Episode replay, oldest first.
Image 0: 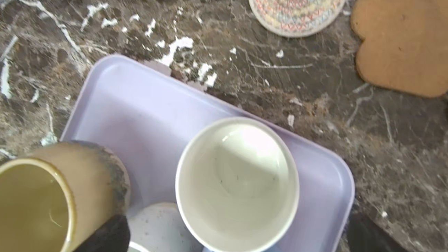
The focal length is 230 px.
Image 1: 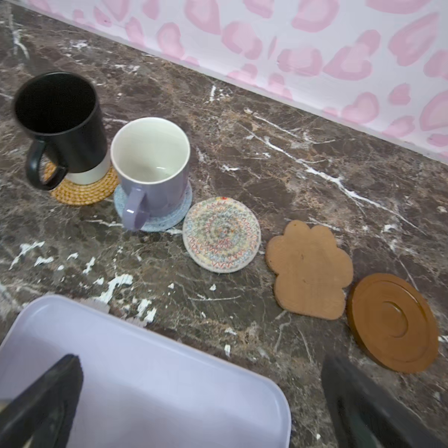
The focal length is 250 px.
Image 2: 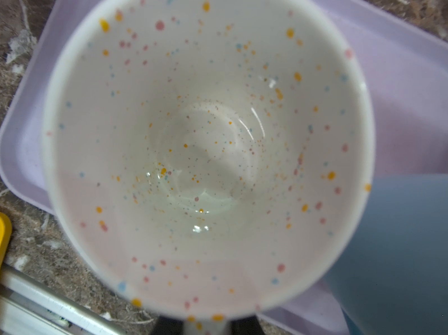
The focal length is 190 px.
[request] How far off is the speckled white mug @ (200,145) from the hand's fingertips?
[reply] 7.4 centimeters
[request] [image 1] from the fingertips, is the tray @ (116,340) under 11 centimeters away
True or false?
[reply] False
